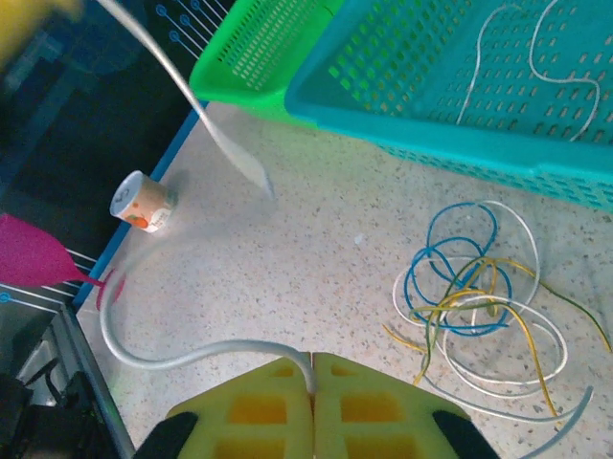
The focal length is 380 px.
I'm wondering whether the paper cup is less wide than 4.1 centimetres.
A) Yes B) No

B

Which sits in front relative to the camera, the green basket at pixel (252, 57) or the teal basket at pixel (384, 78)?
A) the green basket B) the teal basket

B

